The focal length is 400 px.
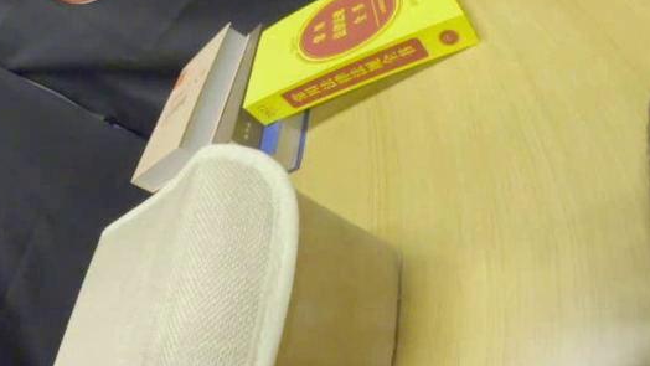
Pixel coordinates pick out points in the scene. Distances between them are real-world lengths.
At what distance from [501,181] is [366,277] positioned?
4.98 inches

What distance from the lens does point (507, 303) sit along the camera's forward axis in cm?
21.2

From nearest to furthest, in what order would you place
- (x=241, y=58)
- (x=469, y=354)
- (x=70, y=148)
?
(x=469, y=354), (x=241, y=58), (x=70, y=148)

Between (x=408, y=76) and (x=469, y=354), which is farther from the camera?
(x=408, y=76)

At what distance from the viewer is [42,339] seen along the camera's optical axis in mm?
713

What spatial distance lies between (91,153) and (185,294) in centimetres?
96.3

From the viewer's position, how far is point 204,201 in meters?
0.14

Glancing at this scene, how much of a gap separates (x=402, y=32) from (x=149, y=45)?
0.65 meters

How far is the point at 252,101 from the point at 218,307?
0.36m

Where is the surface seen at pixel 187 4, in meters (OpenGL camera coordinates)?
(-0.247, 0.420, -0.697)

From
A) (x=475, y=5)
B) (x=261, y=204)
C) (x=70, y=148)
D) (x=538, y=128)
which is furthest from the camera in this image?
(x=70, y=148)

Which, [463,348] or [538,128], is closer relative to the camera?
[463,348]

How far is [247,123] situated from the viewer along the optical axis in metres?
0.46

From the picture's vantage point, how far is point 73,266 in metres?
0.81

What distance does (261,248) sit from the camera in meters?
0.13

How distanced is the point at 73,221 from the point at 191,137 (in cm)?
61.9

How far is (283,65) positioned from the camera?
44.8cm

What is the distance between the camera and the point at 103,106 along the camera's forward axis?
94.5 cm

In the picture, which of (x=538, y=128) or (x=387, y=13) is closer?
(x=538, y=128)

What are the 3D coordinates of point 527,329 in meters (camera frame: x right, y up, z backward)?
(0.124, -0.089, -0.193)

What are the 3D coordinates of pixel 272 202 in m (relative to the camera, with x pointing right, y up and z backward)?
(-0.019, -0.008, -0.142)

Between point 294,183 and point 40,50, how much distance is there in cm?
85.0

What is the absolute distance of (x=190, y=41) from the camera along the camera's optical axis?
77.6cm
